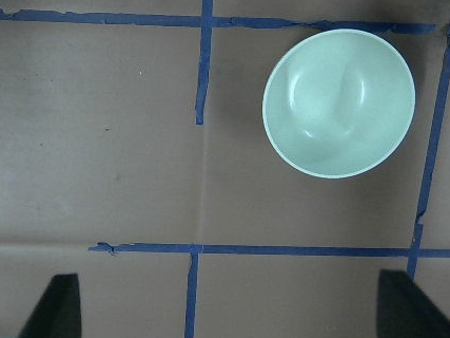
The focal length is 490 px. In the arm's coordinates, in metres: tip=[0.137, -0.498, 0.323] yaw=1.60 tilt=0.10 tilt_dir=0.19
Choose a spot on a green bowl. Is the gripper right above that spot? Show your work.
Green bowl: at (338, 100)
Going straight down, the gripper lands at: (197, 103)
Gap right in the image ≈ 0.139 m
Gap up in the image ≈ 0.001 m
Image right, in the arm's axes = (cos(yaw), sin(yaw)) = (cos(1.60), sin(1.60)) = (-0.029, 1.000)
Image up, in the arm's axes = (-sin(yaw), cos(yaw)) = (-1.000, -0.029)
Move = gap right × image right + gap up × image up = 0.139 × (-0.029, 1.000) + 0.001 × (-1.000, -0.029) = (-0.005, 0.139) m
Target = tip + move = (0.137, -0.498) + (-0.005, 0.139) = (0.132, -0.359) m
Length of the move = √((-0.005)² + 0.139²) = 0.139 m
Lined up (within 0.02 m)? 0.139 ≥ 0.02, so no
